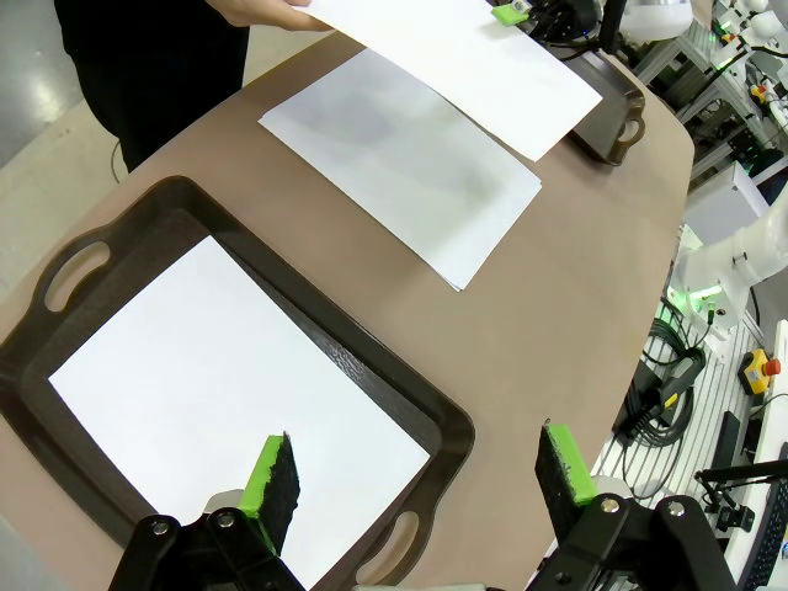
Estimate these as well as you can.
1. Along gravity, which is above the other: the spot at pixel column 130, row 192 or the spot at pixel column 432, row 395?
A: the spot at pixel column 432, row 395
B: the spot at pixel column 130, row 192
A
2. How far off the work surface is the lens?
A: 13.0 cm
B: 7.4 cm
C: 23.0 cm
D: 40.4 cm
D
